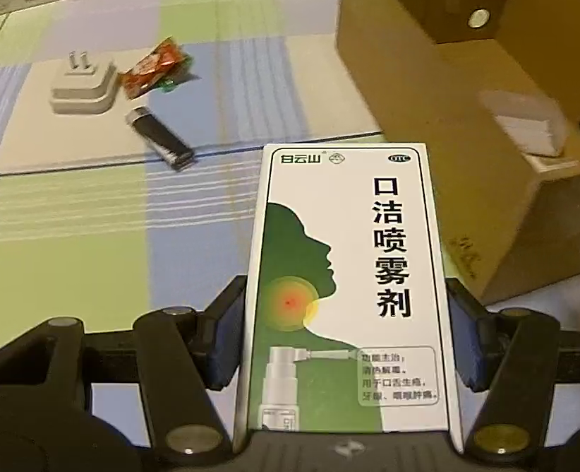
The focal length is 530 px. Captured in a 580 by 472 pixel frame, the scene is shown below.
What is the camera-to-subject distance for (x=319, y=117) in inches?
18.82

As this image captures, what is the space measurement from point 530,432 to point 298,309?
0.08m

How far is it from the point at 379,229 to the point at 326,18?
0.51 m

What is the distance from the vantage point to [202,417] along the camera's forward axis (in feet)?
0.23

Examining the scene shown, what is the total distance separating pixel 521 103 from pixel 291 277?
0.40 metres

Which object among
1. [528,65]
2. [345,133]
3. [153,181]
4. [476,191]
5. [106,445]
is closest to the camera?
[106,445]

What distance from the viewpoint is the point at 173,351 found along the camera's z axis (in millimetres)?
91

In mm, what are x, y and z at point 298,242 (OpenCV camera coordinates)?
(2, 2, 150)

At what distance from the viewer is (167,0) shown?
60.6 cm

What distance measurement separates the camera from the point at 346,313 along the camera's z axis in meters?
0.14

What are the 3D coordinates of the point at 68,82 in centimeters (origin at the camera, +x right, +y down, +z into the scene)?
(-21.2, -13.7, 45.3)

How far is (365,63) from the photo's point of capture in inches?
18.27

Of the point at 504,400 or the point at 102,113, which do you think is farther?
the point at 102,113

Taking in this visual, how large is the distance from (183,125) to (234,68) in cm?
9.9

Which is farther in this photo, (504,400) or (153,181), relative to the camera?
(153,181)

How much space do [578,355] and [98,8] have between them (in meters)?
0.66

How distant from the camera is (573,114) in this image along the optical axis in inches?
18.84

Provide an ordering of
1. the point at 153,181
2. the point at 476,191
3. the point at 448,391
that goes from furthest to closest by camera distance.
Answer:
the point at 153,181, the point at 476,191, the point at 448,391

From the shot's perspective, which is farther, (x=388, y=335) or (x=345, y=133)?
(x=345, y=133)

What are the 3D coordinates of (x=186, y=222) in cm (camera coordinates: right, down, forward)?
(-7.9, -0.9, 39.8)

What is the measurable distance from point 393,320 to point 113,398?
0.23 meters

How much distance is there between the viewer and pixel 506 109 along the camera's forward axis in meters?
0.46

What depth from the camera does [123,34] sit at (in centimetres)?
55.4
